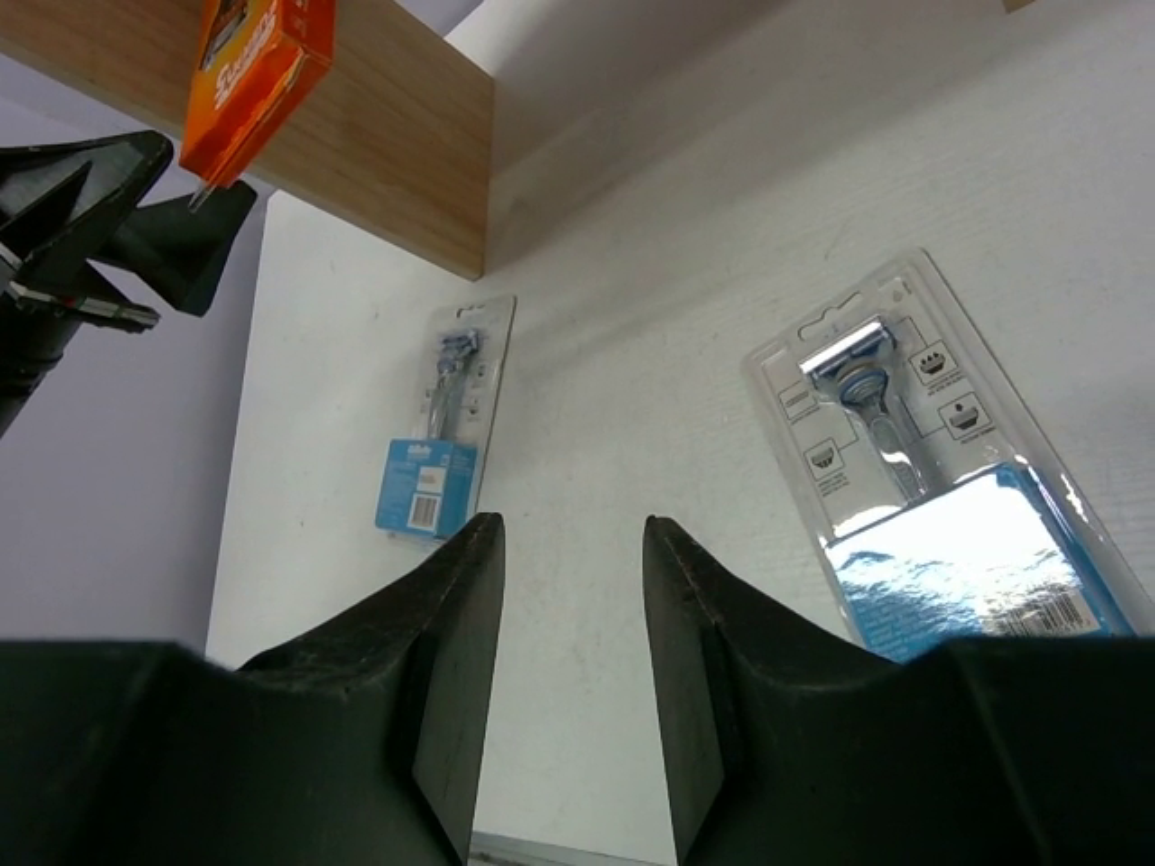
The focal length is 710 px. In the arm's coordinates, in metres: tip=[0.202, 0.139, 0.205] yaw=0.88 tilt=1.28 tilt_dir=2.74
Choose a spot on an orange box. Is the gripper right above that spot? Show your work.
Orange box: pixel (266, 49)
Where the gripper would land: (894, 577)
Offset right in the image ≈ -0.146 m
Offset up in the image ≈ 0.206 m
Image right, in the arm's axes = (cos(yaw), sin(yaw)) = (cos(0.88), sin(0.88)) = (0.637, 0.771)
Image up, in the arm's axes = (-sin(yaw), cos(yaw)) = (-0.771, 0.637)
Move = offset right × image right + offset up × image up = -0.146 × (0.637, 0.771) + 0.206 × (-0.771, 0.637) = (-0.252, 0.019) m
New position = tip + move = (0.202, 0.139) + (-0.252, 0.019) = (-0.050, 0.158) m
Length of the move = √((-0.252)² + 0.019²) = 0.253 m
Lined up (within 0.02 m)? 0.253 ≥ 0.02, so no
